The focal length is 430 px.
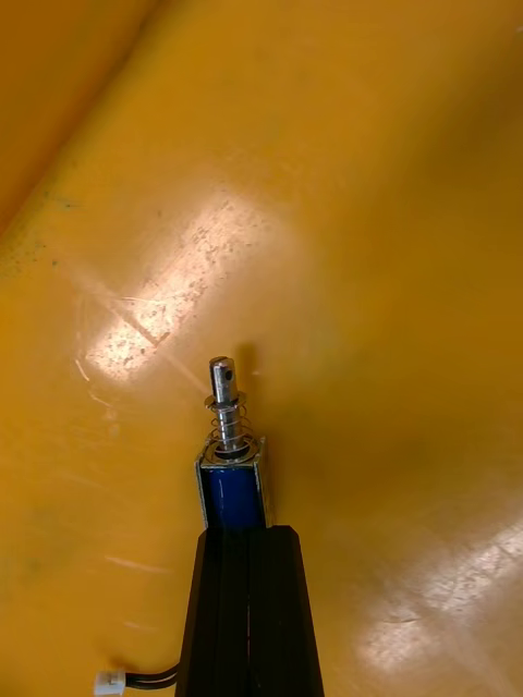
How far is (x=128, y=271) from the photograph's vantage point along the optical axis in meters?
0.11

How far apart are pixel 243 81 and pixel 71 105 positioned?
0.04 meters

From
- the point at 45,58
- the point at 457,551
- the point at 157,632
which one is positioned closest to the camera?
the point at 45,58

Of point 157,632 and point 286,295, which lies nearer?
point 286,295

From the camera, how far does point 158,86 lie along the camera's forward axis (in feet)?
0.32

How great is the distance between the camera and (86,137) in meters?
0.10

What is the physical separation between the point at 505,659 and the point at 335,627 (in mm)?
43

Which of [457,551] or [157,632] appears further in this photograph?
[157,632]

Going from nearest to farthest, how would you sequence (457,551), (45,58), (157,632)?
(45,58), (457,551), (157,632)

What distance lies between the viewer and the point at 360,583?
0.11 metres

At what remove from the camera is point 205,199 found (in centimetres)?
10.0

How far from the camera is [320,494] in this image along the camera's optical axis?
0.355ft

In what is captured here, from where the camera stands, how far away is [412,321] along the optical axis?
96 millimetres

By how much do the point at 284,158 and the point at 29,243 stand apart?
0.07m

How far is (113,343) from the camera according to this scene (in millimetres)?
111

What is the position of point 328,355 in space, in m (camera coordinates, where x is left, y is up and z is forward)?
(-0.018, -0.004, 0.101)

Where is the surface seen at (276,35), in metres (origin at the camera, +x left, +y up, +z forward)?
(-0.005, 0.065, 0.091)

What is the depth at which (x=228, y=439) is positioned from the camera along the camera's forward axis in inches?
3.83

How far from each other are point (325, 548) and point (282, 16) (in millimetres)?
125

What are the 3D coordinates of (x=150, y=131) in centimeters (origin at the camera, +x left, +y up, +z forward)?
(2.3, 4.8, 9.9)

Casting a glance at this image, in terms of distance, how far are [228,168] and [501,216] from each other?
0.196 feet

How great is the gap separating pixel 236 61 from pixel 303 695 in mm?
118
